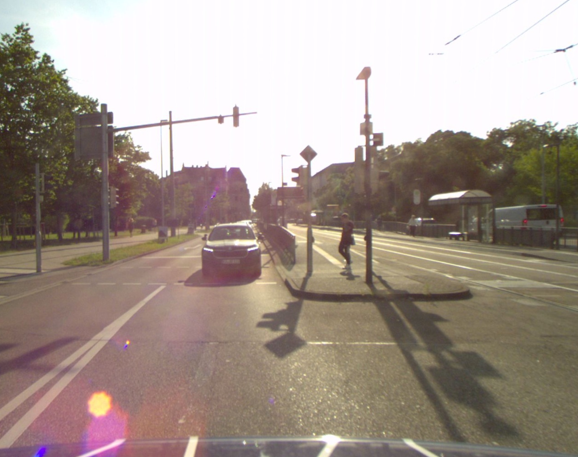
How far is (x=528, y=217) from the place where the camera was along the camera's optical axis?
26.7 metres

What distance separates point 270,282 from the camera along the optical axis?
1148 cm

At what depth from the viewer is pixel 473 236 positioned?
28439 millimetres

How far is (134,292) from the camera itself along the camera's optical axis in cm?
976

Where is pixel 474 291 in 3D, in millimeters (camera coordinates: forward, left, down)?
(10341, -3818, 1368)

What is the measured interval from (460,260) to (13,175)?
65.9 ft

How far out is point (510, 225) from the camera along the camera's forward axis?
92.4 feet

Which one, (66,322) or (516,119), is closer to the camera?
(66,322)

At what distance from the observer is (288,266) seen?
49.2ft

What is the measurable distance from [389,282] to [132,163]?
30.2m

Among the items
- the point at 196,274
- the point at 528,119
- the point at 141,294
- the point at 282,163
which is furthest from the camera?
the point at 528,119

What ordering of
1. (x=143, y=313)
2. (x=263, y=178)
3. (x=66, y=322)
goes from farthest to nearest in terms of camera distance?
(x=263, y=178) > (x=143, y=313) > (x=66, y=322)

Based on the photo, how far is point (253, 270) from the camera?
41.5 ft

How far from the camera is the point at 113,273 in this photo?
13.4 meters

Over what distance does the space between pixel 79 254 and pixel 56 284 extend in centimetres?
828

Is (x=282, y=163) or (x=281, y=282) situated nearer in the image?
(x=281, y=282)

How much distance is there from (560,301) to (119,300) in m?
8.75

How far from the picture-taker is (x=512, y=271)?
47.1 ft

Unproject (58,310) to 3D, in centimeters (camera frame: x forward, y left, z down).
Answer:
(748, 460, 163)

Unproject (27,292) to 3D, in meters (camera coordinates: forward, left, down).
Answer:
(9.20, 6.55, 1.62)

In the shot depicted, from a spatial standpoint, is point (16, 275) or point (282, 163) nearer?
point (16, 275)

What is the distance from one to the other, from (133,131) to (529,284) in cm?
1345

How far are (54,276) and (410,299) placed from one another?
33.1ft
